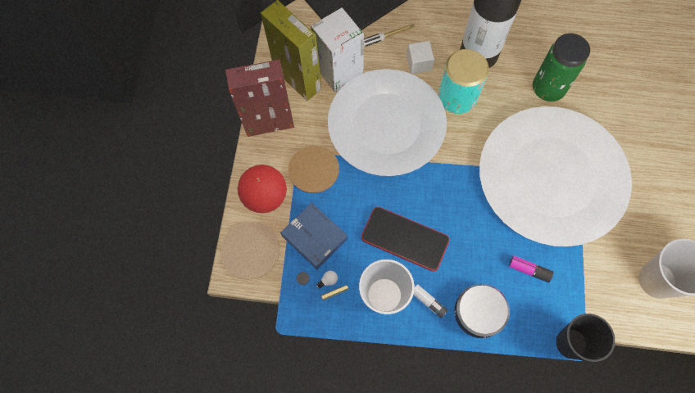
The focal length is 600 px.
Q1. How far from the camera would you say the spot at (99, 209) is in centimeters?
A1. around 184.3 cm

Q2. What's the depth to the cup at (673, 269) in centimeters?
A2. around 101.0 cm

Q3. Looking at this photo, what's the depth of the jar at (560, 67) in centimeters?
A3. around 102.4 cm

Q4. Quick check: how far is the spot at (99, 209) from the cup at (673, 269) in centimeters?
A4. around 155.1 cm

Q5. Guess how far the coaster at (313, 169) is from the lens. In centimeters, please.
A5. around 108.6 cm

